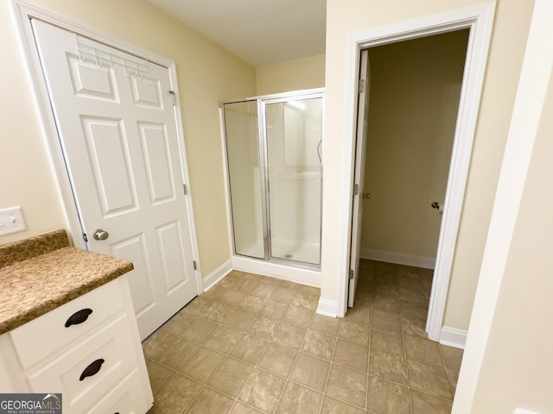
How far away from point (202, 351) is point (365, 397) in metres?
1.06

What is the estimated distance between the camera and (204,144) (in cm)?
216

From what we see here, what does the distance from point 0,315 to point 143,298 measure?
1.06 metres

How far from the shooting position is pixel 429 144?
2342 mm

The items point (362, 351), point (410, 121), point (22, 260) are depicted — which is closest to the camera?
point (22, 260)

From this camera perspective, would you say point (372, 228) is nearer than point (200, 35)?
No

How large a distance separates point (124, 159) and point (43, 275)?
82 cm

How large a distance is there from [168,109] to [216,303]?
1.70 metres

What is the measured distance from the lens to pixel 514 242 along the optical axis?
1.75 ft

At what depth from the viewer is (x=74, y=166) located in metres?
1.26

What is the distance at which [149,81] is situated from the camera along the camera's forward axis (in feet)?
5.27

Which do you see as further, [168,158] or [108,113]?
[168,158]

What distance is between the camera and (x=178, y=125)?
1.86 metres

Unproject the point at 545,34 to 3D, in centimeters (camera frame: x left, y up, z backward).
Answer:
(-57, 37, -48)

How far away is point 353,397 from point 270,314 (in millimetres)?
842

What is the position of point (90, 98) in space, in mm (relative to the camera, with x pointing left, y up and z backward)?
(1062, 619, -1305)

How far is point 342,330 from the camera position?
175 cm

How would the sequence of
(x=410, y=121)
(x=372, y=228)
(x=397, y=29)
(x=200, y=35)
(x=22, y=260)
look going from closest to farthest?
(x=22, y=260), (x=397, y=29), (x=200, y=35), (x=410, y=121), (x=372, y=228)

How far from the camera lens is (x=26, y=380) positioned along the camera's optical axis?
757 mm

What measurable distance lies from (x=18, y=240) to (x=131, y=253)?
0.58 metres

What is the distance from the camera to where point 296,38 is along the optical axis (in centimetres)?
217

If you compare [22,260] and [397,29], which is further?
[397,29]

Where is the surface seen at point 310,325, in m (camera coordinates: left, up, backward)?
(-0.27, -0.94, -1.81)
